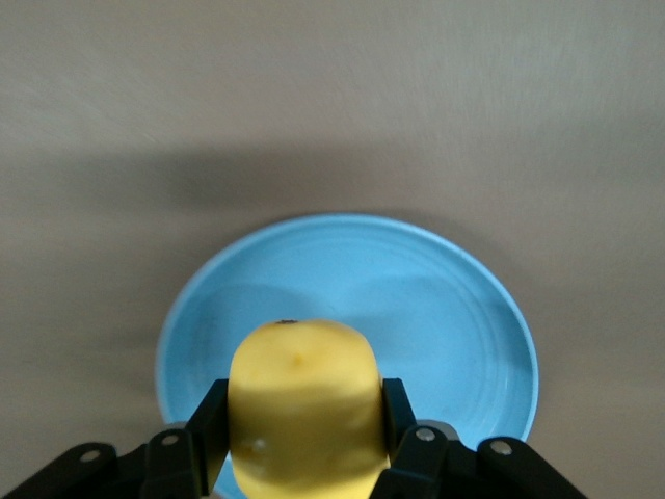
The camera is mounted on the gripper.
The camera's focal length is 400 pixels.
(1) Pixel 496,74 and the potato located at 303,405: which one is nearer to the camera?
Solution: the potato located at 303,405
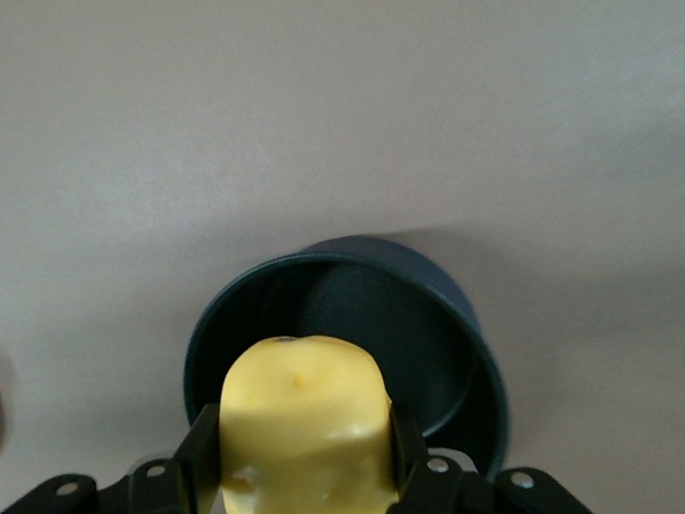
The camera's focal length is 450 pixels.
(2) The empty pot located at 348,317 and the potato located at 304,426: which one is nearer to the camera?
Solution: the potato
